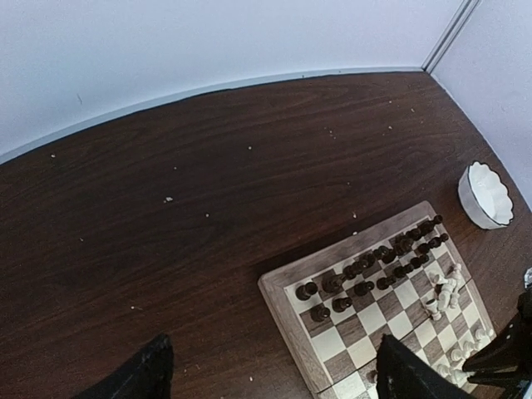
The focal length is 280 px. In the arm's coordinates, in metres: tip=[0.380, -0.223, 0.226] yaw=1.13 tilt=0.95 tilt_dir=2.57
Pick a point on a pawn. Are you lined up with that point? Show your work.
Pawn: at (362, 287)
Going straight down, the gripper lands at: (240, 352)
Error right in the picture ≈ 0.129 m
Error up in the picture ≈ 0.070 m
Picture right, in the arm's axes = (cos(yaw), sin(yaw)) = (cos(1.13), sin(1.13)) = (0.427, 0.904)
Picture up, in the arm's axes = (-sin(yaw), cos(yaw)) = (-0.904, 0.427)
Move = error right × picture right + error up × picture up = 0.129 × (0.427, 0.904) + 0.070 × (-0.904, 0.427) = (-0.008, 0.147) m
Target = tip + move = (0.380, -0.223) + (-0.008, 0.147) = (0.372, -0.076) m
Distance to move = √((-0.008)² + 0.147²) = 0.147 m
Lined up (within 0.02 m)? 0.147 ≥ 0.02, so no
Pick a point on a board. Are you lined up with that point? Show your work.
Board: at (333, 351)
Going straight down, the gripper lands at: (240, 352)
Error right in the picture ≈ 0.098 m
Error up in the picture ≈ 0.001 m
Picture right, in the arm's axes = (cos(yaw), sin(yaw)) = (cos(1.13), sin(1.13)) = (0.427, 0.904)
Picture up, in the arm's axes = (-sin(yaw), cos(yaw)) = (-0.904, 0.427)
Move = error right × picture right + error up × picture up = 0.098 × (0.427, 0.904) + 0.001 × (-0.904, 0.427) = (0.041, 0.089) m
Target = tip + move = (0.380, -0.223) + (0.041, 0.089) = (0.421, -0.134) m
Distance to move = √(0.041² + 0.089²) = 0.098 m
Lined up (within 0.02 m)? 0.098 ≥ 0.02, so no
